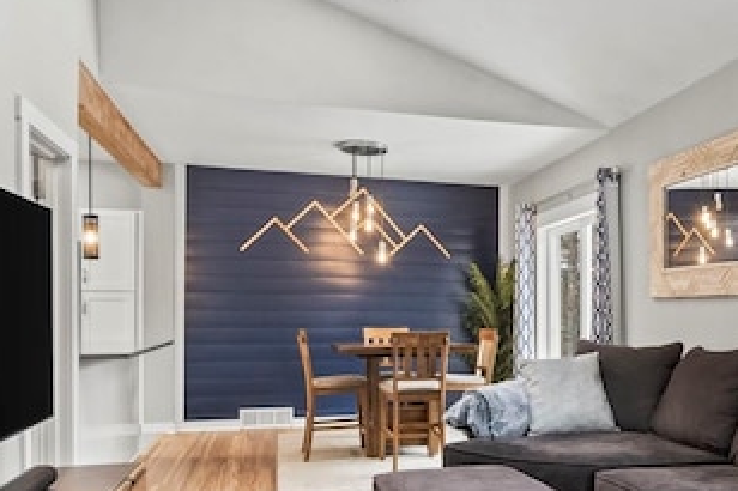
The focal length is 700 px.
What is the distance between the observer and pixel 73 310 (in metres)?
3.74

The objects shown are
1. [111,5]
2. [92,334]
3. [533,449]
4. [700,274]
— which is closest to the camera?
[533,449]

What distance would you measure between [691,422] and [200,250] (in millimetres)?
4996

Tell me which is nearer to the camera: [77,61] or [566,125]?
[77,61]

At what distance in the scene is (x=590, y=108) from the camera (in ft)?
15.8

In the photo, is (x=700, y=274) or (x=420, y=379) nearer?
(x=700, y=274)

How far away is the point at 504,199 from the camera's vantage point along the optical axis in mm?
7379

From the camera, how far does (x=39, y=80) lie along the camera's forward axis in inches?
138

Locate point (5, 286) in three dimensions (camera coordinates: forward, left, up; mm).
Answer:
(2433, 1118, -142)

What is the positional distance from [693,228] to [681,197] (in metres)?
0.23

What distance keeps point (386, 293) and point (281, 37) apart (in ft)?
9.86

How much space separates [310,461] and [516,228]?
10.0ft

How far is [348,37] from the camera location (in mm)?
4942

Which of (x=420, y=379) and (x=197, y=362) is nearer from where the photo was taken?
(x=420, y=379)

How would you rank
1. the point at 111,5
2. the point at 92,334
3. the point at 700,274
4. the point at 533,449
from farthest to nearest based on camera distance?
the point at 92,334
the point at 111,5
the point at 700,274
the point at 533,449

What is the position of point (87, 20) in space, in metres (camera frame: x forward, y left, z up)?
(4.41, 1.54, 1.25)

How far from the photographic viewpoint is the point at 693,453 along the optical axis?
2.85 m

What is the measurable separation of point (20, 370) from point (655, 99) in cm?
371

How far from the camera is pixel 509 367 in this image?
6654 mm

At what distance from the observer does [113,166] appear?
254 inches

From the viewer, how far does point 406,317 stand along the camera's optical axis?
715cm

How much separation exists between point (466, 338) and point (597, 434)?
12.7ft

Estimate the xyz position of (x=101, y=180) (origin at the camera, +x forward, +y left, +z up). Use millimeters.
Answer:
(6352, 2155, 507)
